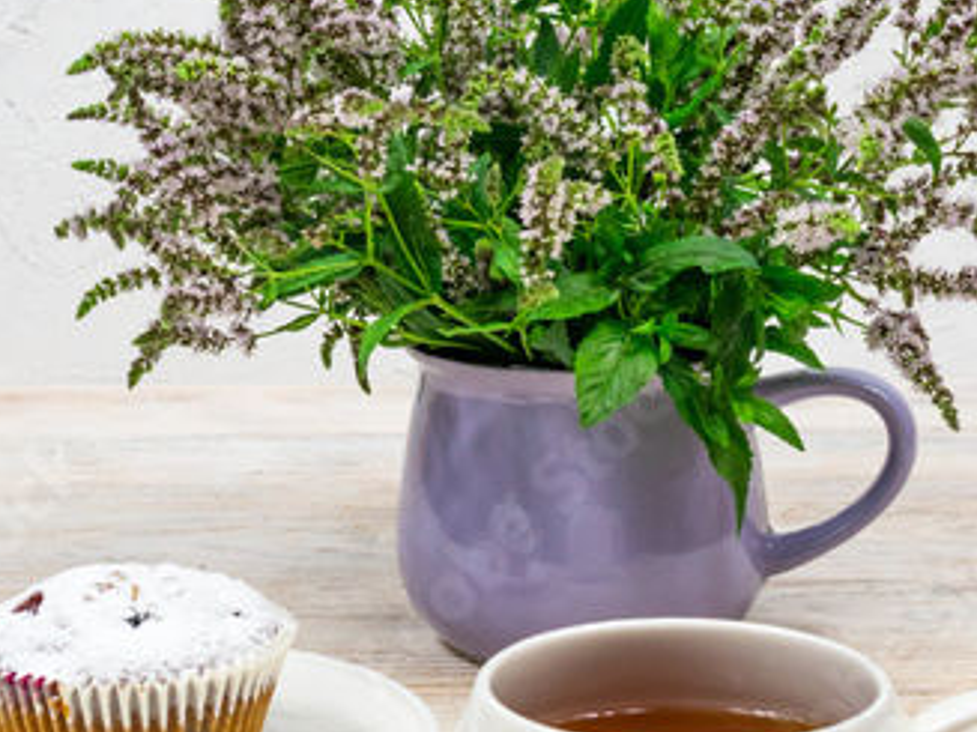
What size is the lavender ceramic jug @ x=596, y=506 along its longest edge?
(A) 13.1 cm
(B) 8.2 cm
A
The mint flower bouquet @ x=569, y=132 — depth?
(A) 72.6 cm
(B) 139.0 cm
A
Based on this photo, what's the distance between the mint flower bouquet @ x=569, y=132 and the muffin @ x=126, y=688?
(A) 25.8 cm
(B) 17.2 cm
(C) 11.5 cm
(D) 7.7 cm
B
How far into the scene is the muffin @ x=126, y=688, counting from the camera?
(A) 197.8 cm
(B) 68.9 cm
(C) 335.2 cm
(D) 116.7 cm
B
